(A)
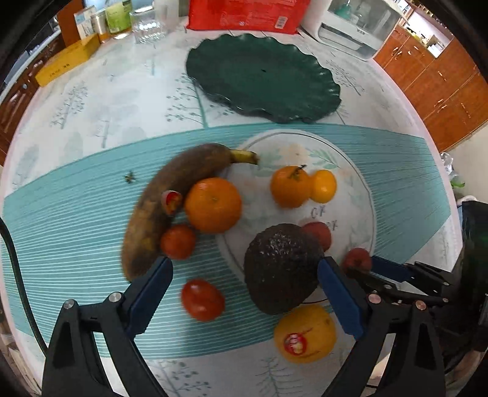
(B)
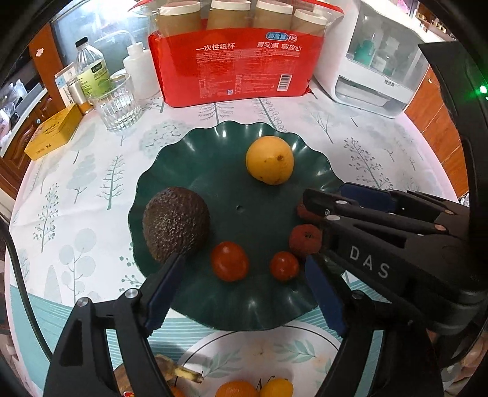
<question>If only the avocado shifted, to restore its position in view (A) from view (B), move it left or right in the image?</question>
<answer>right</answer>
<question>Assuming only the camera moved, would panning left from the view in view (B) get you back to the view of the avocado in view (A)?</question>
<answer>yes</answer>
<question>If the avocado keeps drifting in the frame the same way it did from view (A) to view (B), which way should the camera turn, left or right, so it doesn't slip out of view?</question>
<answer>left</answer>
